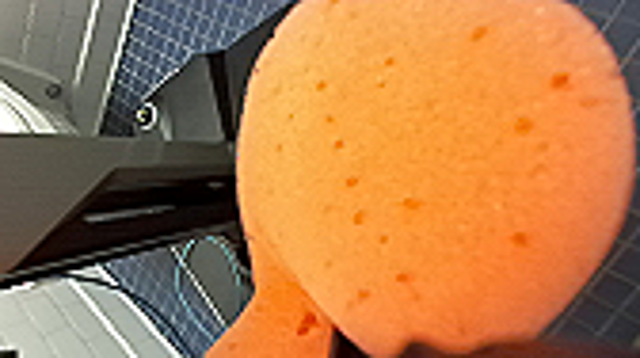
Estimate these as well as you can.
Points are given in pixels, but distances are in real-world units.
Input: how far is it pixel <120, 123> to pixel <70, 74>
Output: ~20.7 centimeters
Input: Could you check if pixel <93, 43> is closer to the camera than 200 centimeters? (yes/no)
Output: Yes.
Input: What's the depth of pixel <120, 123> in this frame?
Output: 114.8 centimeters.
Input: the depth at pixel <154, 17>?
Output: Roughly 104.3 centimeters from the viewpoint.
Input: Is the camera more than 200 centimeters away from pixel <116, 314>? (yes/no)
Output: No.
